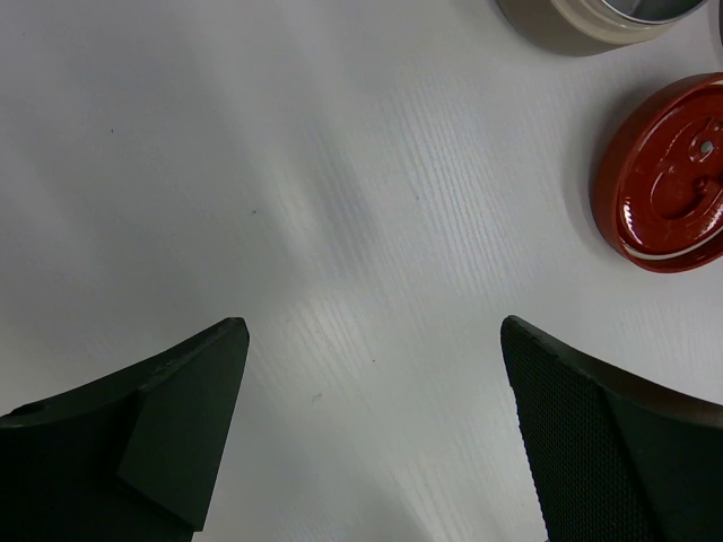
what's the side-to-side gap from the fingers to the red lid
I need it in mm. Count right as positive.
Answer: 174
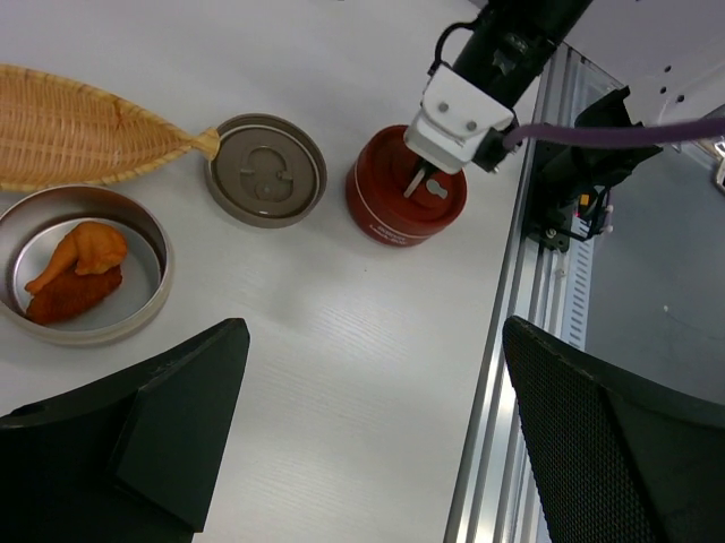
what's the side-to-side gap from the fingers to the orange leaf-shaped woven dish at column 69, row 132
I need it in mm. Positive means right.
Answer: -252
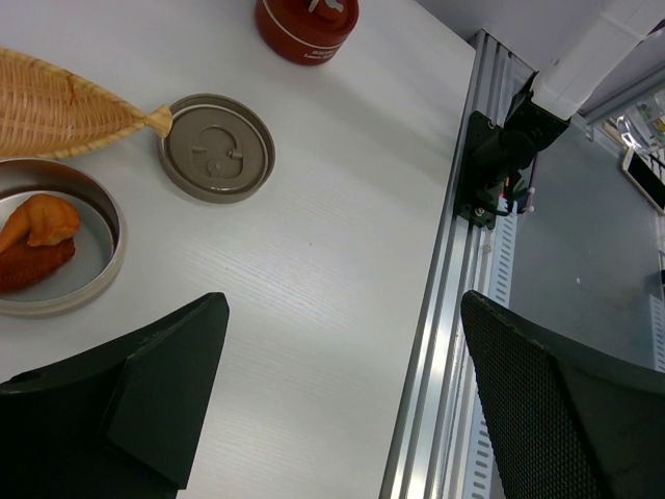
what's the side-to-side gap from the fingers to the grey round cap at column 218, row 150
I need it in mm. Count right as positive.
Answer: -127
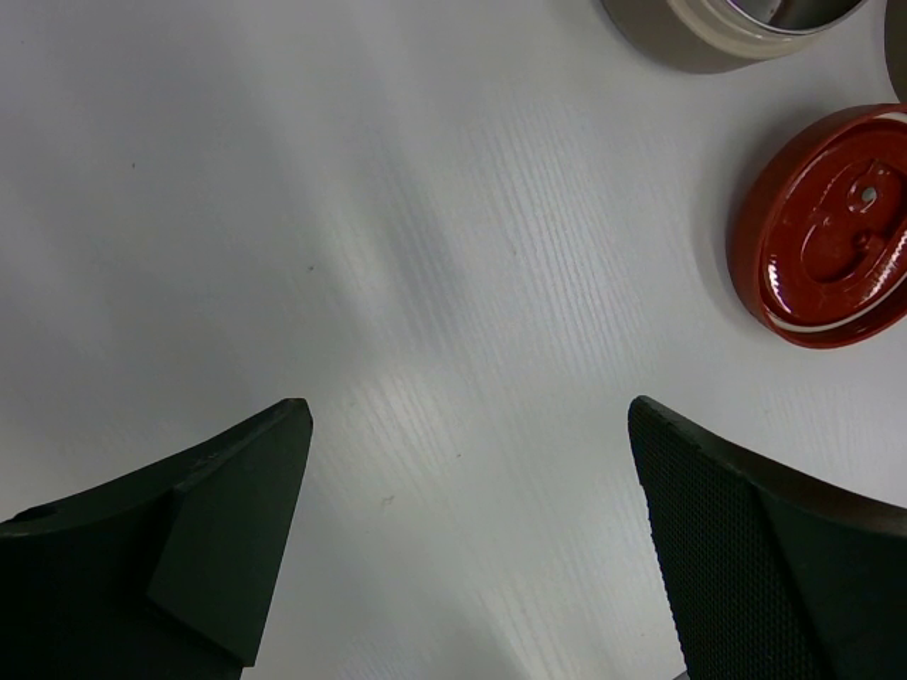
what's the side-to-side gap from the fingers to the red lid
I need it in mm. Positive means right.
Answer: 174
